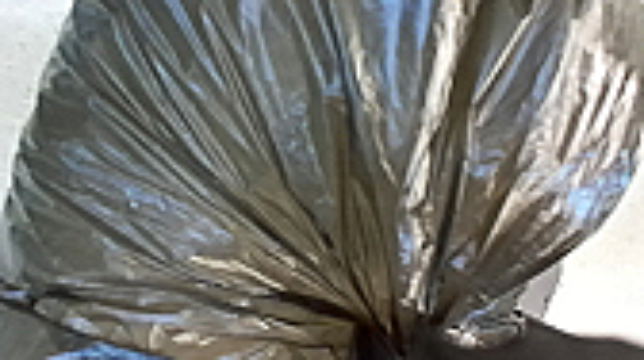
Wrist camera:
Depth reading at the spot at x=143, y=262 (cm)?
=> The spot at x=143, y=262 is at a depth of 13.5 centimetres.
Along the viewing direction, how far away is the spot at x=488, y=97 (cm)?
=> From the viewpoint of this photo, the spot at x=488, y=97 is 12.4 centimetres away.
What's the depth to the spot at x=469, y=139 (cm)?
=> Along the camera's viewing axis, the spot at x=469, y=139 is 12.5 centimetres out.
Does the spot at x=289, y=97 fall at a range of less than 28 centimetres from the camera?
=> yep
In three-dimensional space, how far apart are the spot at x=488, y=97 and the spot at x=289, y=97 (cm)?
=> A string stretched from the spot at x=488, y=97 to the spot at x=289, y=97 would measure 7.5 centimetres.
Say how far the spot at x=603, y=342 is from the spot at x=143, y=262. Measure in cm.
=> distance from the spot at x=603, y=342 to the spot at x=143, y=262 is roughly 18.2 centimetres
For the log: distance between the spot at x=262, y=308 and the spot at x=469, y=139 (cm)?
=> distance from the spot at x=262, y=308 to the spot at x=469, y=139 is roughly 10.1 centimetres
